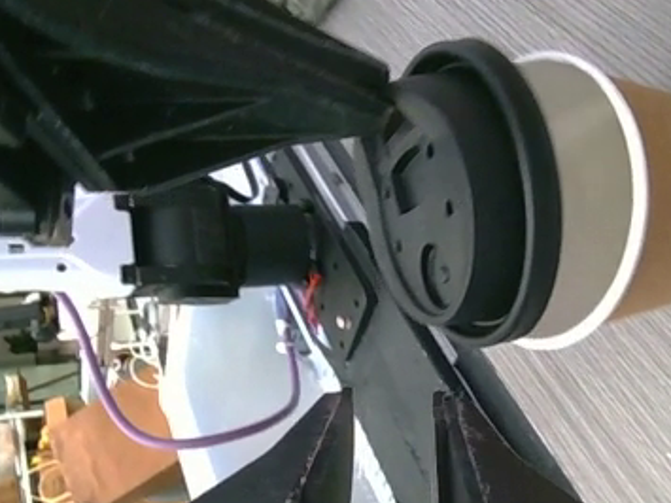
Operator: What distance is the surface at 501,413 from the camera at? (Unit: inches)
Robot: The surface at 501,413 sits about 15.5 inches away.
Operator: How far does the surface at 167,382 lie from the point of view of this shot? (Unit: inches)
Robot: The surface at 167,382 sits about 41.7 inches away.
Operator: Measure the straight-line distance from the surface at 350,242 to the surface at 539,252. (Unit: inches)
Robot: Best guess: 14.0 inches.
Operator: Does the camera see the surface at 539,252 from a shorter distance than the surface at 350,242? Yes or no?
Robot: Yes.
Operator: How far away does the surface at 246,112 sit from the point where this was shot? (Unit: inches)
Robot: I'd say 7.9 inches.
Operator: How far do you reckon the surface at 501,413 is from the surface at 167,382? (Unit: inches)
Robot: approx 29.5 inches
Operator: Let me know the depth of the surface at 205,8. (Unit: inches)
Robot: I'd estimate 7.1 inches.
